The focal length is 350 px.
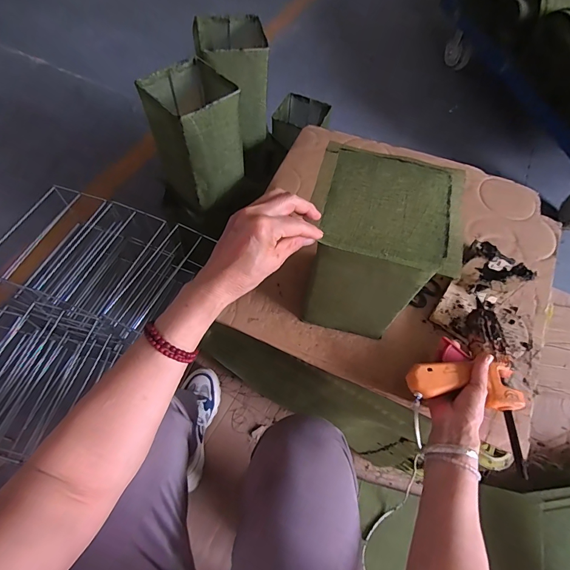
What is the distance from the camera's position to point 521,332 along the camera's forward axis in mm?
610

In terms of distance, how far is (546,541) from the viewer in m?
0.678

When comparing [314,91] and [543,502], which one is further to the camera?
[314,91]

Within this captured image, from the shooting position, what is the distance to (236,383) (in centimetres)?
88.1

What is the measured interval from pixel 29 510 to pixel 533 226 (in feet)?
2.915

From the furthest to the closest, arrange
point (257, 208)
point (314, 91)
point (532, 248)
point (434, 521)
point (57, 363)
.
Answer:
1. point (314, 91)
2. point (57, 363)
3. point (532, 248)
4. point (434, 521)
5. point (257, 208)

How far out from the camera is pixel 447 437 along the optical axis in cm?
46.0

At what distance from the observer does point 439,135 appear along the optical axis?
144.0 cm

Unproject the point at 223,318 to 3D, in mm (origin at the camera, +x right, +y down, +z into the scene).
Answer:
(-104, 57, 597)

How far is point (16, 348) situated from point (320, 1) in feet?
5.881

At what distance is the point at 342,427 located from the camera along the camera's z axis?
2.263 feet

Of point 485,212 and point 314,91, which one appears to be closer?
point 485,212

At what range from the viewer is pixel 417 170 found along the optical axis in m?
0.434

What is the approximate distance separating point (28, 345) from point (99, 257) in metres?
0.235

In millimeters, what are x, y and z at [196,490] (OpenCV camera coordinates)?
(-192, 450, 771)

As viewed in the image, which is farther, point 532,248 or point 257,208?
point 532,248

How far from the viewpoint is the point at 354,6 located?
1521 millimetres

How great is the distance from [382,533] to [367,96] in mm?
1513

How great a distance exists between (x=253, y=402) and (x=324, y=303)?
0.437 meters

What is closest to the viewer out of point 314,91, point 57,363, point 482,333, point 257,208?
point 257,208

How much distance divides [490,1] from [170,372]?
1.753 meters

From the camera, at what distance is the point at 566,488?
2.324ft

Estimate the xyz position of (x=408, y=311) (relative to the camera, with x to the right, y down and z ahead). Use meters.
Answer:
(0.220, 0.048, 0.629)
